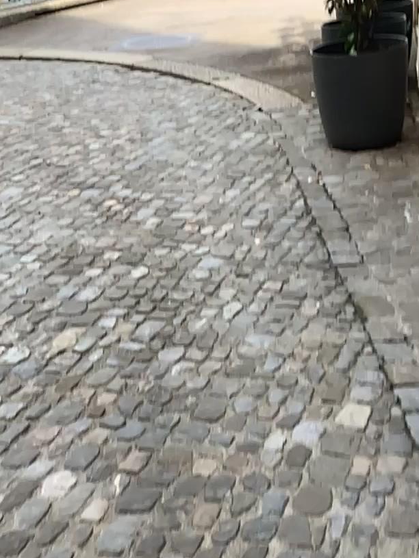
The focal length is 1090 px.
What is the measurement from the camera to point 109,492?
2737 mm

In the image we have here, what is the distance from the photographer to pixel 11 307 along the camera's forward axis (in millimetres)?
3901

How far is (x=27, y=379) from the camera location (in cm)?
335

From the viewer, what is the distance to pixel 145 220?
15.7 feet

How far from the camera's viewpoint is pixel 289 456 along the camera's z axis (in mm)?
2874

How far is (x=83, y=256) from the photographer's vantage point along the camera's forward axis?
4380 millimetres

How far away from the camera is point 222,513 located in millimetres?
2634

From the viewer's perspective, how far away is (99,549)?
2.51 m

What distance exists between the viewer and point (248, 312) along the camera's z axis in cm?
379
